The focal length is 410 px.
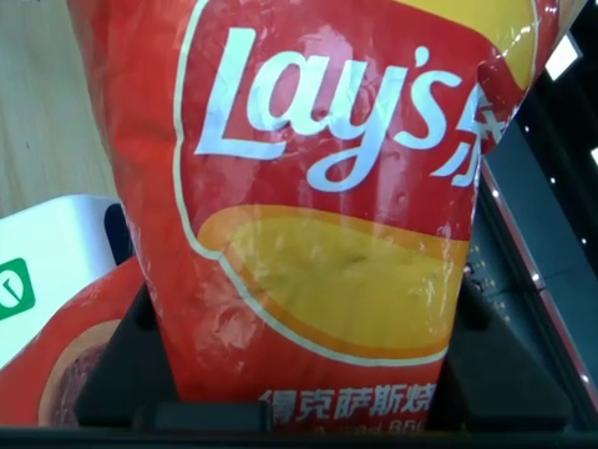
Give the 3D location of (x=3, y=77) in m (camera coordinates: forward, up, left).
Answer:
(0.191, 0.073, 0.147)

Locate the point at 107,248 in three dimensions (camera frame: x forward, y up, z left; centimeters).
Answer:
(13.4, -0.8, 6.5)

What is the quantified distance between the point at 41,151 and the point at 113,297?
139 millimetres

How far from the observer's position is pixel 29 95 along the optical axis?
0.20 metres

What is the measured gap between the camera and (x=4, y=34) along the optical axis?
204 millimetres

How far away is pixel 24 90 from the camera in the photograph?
20.3 cm

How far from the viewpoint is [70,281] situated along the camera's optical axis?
0.13 meters

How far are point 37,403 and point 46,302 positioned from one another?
0.04 metres

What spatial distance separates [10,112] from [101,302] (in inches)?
5.68

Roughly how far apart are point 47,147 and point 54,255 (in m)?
0.11

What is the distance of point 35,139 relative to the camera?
7.77 inches

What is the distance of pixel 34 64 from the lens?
8.60 inches

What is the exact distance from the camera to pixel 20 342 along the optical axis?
0.13 m

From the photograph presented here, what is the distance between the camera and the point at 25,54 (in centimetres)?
21.4

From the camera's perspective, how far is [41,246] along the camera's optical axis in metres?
0.13

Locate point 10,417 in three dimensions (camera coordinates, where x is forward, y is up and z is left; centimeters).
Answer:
(9.2, -4.6, 6.9)
